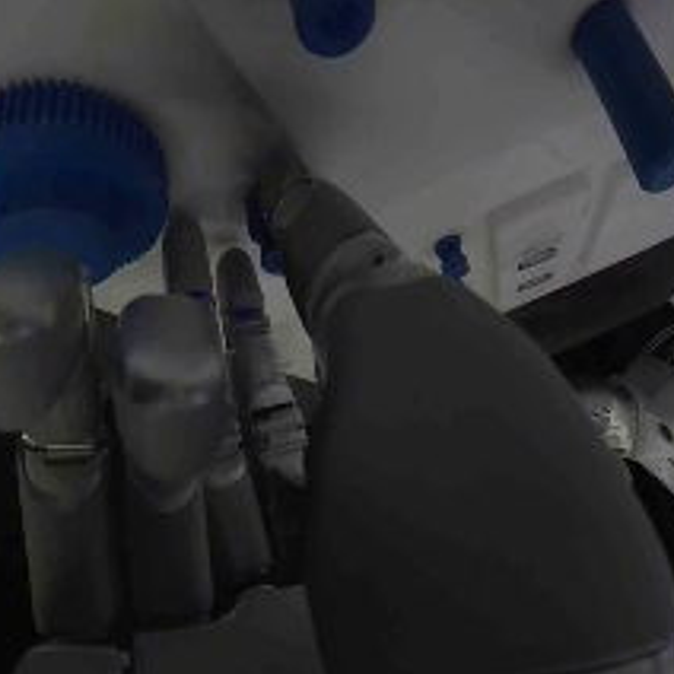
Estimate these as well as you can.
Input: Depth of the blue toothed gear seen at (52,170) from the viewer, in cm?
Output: 8.6
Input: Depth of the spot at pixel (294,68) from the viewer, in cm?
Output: 9.5
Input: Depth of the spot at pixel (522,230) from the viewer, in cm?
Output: 21.1
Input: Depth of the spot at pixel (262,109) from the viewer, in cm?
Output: 11.5
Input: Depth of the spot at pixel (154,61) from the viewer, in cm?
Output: 9.2
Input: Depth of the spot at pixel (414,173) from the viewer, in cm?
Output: 15.0
